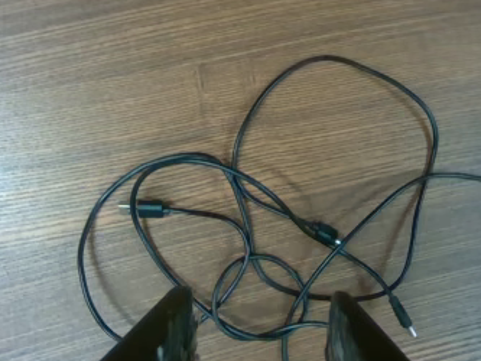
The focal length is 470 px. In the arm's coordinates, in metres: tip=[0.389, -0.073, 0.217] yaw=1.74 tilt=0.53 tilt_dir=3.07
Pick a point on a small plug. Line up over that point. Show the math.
Small plug: pixel (152, 208)
Going straight down, the gripper lands at: (220, 214)
Error right in the picture: about -0.045 m
Error up in the picture: about 0.004 m
Picture right, in the arm's axes = (cos(yaw), sin(yaw)) = (cos(1.74), sin(1.74)) = (-0.168, 0.986)
Picture up, in the arm's axes = (-sin(yaw), cos(yaw)) = (-0.986, -0.168)
Move = error right * picture right + error up * picture up = -0.045 * (-0.168, 0.986) + 0.004 * (-0.986, -0.168) = (0.004, -0.045) m
Goal = tip + move = (0.389, -0.073) + (0.004, -0.045) = (0.393, -0.118) m
Length of the move = sqrt(0.004^2 + (-0.045)^2) = 0.045 m
Lined up to begin with (within 0.02 m)? 0.045 >= 0.02, so no
